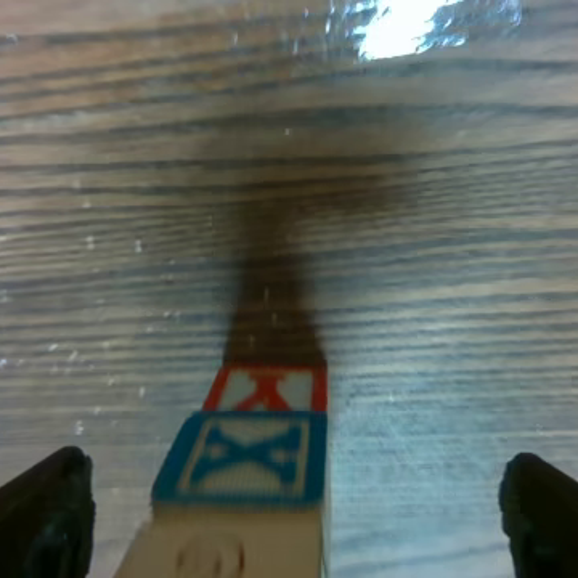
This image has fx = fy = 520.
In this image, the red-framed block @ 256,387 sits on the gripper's left.
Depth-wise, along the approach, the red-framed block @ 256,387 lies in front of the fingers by 4 centimetres.
